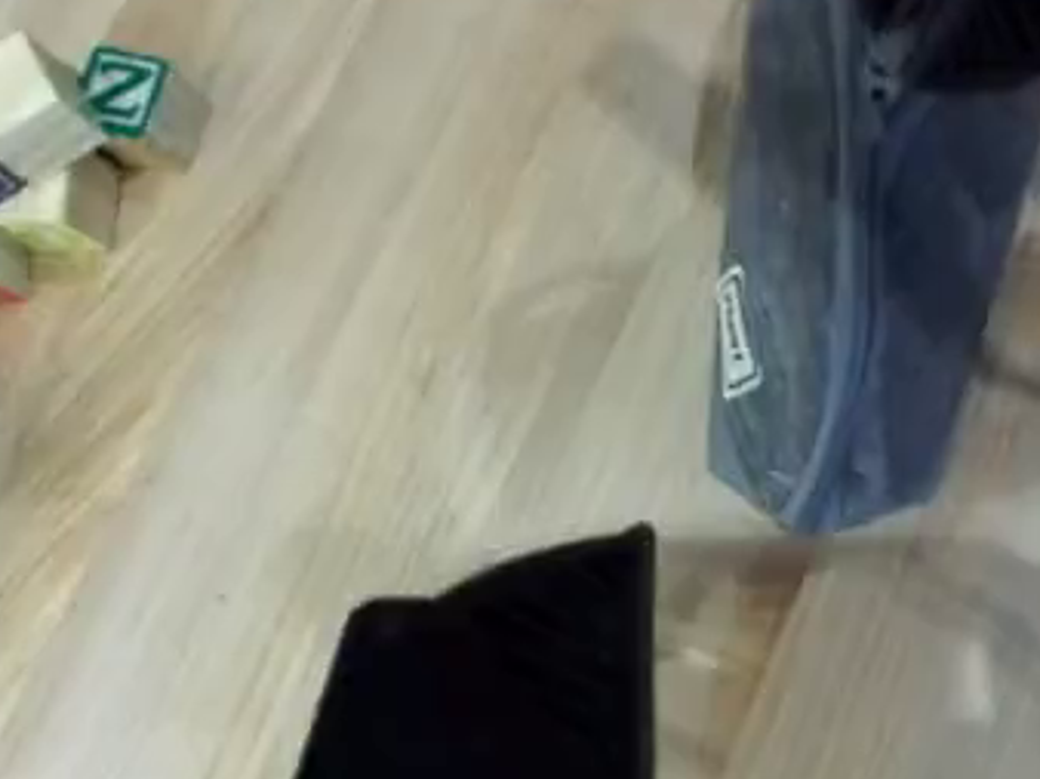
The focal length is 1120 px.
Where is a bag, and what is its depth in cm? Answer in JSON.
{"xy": [875, 167], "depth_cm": 29.2}
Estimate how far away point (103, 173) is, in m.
0.399
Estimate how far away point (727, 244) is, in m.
0.355
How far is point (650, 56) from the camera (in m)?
0.401
